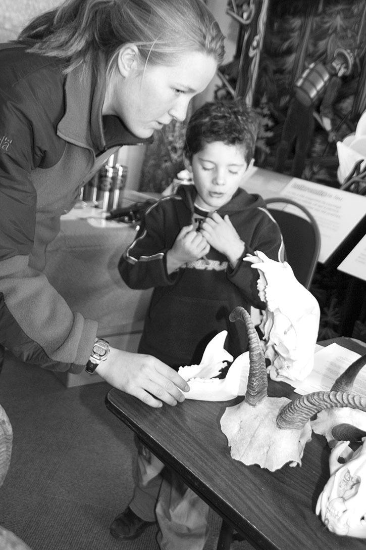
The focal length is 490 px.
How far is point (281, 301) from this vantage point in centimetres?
103

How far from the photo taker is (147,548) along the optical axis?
1.67m

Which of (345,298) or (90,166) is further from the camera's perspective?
(345,298)

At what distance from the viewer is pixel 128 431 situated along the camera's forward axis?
2.31 metres

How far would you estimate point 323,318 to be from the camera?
2803mm

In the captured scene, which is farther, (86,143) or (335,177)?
(335,177)

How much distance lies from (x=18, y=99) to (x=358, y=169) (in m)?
2.11

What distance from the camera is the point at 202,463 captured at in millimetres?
844

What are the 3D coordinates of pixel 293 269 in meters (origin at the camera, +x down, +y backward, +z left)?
(-0.02, -1.83, -0.41)

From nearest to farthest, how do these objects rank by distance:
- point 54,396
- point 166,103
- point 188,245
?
1. point 166,103
2. point 188,245
3. point 54,396

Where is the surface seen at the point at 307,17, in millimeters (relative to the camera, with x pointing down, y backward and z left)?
(-1459, -2781, -707)

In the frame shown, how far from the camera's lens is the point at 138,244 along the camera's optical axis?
1586 mm

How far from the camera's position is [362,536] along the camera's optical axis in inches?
28.6

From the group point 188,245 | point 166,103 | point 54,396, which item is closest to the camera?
point 166,103

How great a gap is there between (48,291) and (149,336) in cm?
61

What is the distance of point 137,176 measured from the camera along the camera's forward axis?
3473 mm

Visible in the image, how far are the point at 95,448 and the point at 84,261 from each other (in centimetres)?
88

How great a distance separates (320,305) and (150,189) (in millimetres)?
1390

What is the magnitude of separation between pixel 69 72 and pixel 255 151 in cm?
225

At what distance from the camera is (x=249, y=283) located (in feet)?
4.62

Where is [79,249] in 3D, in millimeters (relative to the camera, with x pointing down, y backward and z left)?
(-125, -2400, 507)

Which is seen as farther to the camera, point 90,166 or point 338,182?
point 338,182

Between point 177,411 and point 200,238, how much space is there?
524 mm
